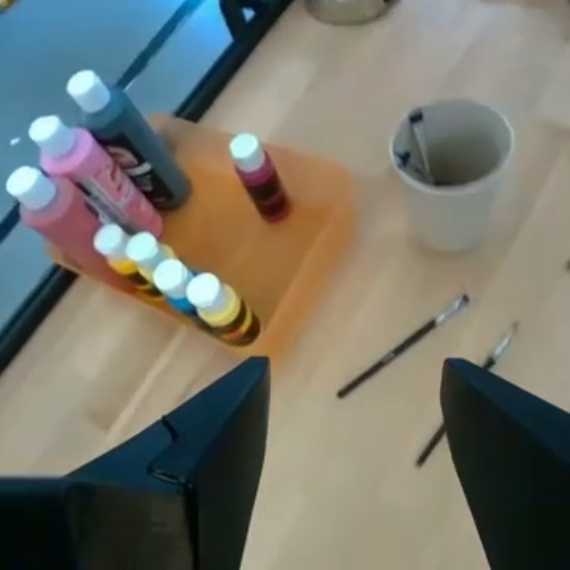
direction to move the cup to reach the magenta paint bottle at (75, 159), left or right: left
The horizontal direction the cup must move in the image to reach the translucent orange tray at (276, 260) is left.
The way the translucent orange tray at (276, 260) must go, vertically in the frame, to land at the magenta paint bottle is up.
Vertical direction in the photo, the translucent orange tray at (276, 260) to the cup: up.
